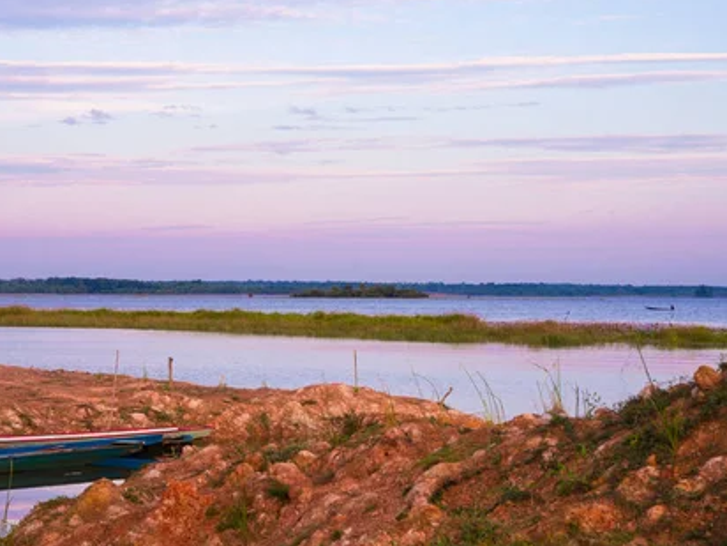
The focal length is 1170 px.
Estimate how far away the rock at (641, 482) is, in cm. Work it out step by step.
Endpoints: (617, 486), (658, 486)
Actual size ~ 27.0 cm
Size in pixels = 658 - 617 = 41 px
Depth = focal length * actual size / size in pixels = 1170 * 27.0 / 41 = 770.5 cm
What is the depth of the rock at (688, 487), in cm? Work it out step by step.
Endpoints: (675, 489), (706, 482)
Actual size ~ 20.3 cm
Size in pixels = sqrt((706 - 675)**2 + (489 - 482)**2) = 32 px
Depth = focal length * actual size / size in pixels = 1170 * 20.3 / 32 = 742.2 cm
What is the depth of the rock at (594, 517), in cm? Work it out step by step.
Endpoints: (566, 518), (622, 515)
Actual size ~ 36.9 cm
Size in pixels = sqrt((622 - 566)**2 + (518 - 515)**2) = 56 px
Depth = focal length * actual size / size in pixels = 1170 * 36.9 / 56 = 770.9 cm
